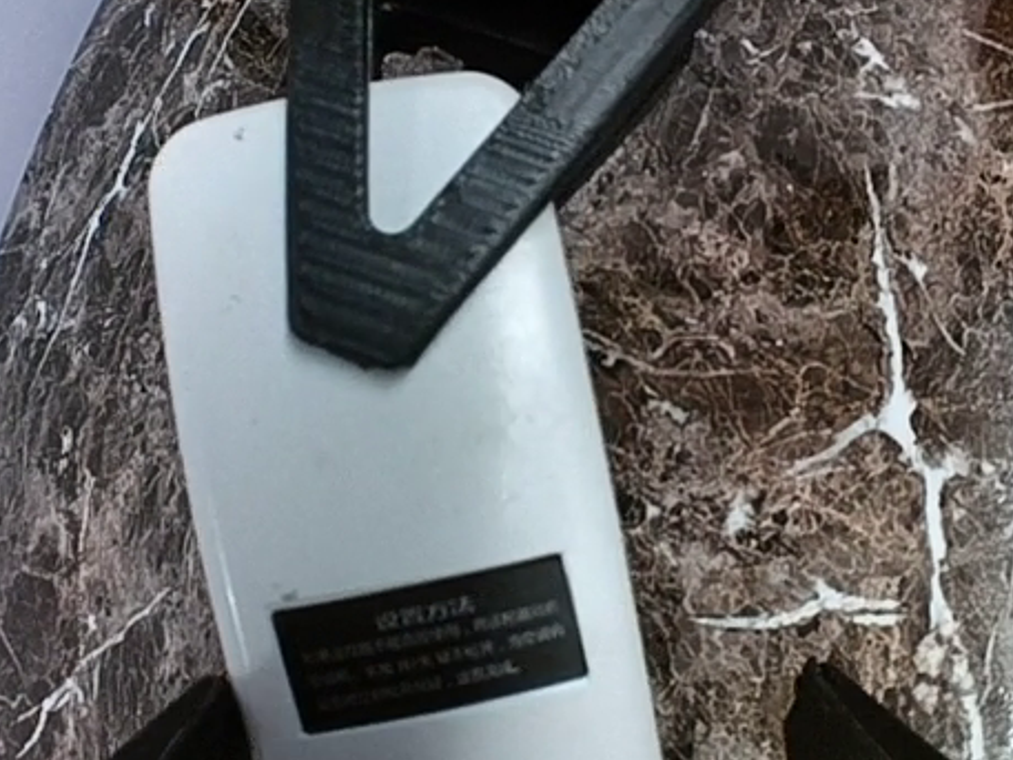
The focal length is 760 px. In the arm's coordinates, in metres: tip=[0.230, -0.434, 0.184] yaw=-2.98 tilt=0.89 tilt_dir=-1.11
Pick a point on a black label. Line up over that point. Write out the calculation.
Black label: pixel (468, 639)
Going straight down, the gripper lands at: (521, 718)
Gap right in the image ≈ -0.002 m
Gap up in the image ≈ 0.012 m
Image right, in the arm's axes = (cos(yaw), sin(yaw)) = (cos(-2.98), sin(-2.98)) = (-0.987, -0.161)
Image up, in the arm's axes = (-sin(yaw), cos(yaw)) = (0.161, -0.987)
Move = gap right × image right + gap up × image up = -0.002 × (-0.987, -0.161) + 0.012 × (0.161, -0.987) = (0.004, -0.012) m
New position = tip + move = (0.230, -0.434) + (0.004, -0.012) = (0.234, -0.446) m
Length of the move = √(0.004² + (-0.012)²) = 0.013 m
Lined up to begin with (within 0.02 m)? 0.013 < 0.02, so yes
